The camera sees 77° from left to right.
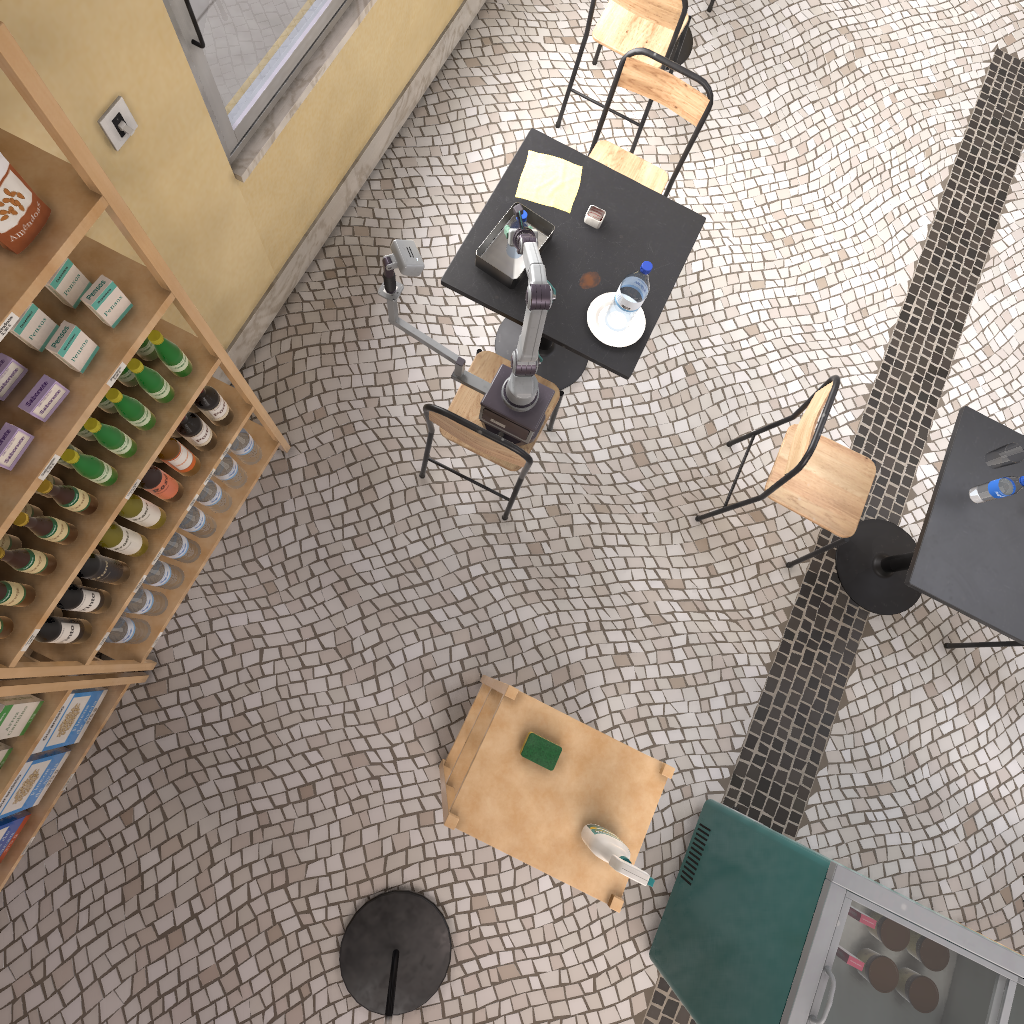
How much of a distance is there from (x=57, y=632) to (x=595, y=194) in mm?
2163

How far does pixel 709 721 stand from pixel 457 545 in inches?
49.81

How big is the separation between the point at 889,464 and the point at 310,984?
3.200 m

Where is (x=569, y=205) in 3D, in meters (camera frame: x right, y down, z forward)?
(0.199, -1.060, 2.215)

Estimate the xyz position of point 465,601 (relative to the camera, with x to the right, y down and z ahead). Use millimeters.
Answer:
(-190, 365, 2615)

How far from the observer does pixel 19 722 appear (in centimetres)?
181.0

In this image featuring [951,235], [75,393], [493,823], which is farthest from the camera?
[951,235]

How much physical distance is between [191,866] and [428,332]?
89.66 inches

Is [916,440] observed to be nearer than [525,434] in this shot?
No

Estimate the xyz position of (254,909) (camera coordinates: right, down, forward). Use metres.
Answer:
(-0.920, 1.420, 2.288)

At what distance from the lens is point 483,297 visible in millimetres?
2099

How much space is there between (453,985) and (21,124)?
2828 millimetres

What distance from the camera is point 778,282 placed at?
123.42 inches

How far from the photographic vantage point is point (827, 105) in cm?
341.4

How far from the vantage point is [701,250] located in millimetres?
3119

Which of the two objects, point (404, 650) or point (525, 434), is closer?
point (525, 434)

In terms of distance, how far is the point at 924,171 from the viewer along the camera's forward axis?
3.399 metres

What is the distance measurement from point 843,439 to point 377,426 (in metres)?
2.138

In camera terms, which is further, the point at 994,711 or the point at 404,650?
the point at 994,711

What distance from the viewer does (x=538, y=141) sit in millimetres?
2256

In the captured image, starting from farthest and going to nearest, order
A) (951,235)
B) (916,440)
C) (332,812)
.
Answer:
(951,235) > (916,440) > (332,812)

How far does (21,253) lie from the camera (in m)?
1.121

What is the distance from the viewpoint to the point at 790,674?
2.718m
